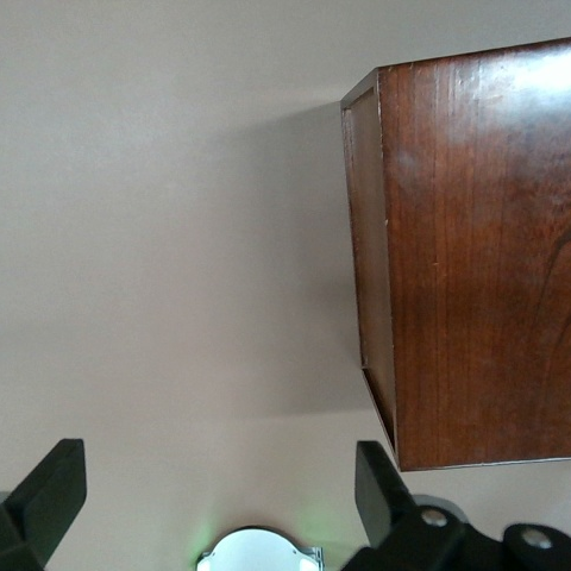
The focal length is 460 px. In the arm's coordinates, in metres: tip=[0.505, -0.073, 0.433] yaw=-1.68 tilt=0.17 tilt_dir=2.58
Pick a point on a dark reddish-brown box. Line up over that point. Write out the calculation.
Dark reddish-brown box: pixel (487, 155)
Going straight down, the gripper lands at: (266, 256)
Offset right in the image ≈ 0.174 m
Offset up in the image ≈ 0.113 m
Image right, in the arm's axes = (cos(yaw), sin(yaw)) = (cos(-1.68), sin(-1.68)) = (-0.109, -0.994)
Image up, in the arm's axes = (-sin(yaw), cos(yaw)) = (0.994, -0.109)
Move = offset right * image right + offset up * image up = 0.174 * (-0.109, -0.994) + 0.113 * (0.994, -0.109) = (0.093, -0.185) m
Goal = tip + move = (0.505, -0.073) + (0.093, -0.185) = (0.598, -0.258) m
Distance to move = sqrt(0.093^2 + (-0.185)^2) = 0.207 m
Lined up to begin with (within 0.02 m)? 0.207 >= 0.02, so no
